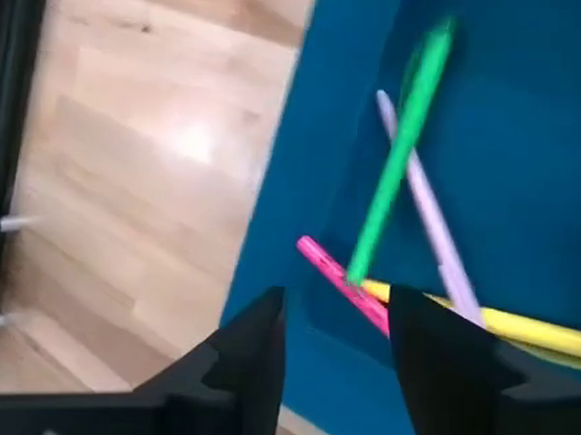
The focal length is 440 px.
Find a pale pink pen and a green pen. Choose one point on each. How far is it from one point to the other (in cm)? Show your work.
Pale pink pen: at (455, 280), depth: about 21.2 cm
Green pen: at (441, 38), depth: about 21.1 cm
Offset in the image plane: about 11.8 cm
Depth offset = 21.2 - 21.1 = 0.1 cm
Straight-line distance = sqrt(offset in the image plane^2 + depth offset^2) = sqrt(11.8^2 + 0.1^2) = 11.8 cm
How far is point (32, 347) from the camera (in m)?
0.401
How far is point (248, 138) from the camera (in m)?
0.271
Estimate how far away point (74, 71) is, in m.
0.342
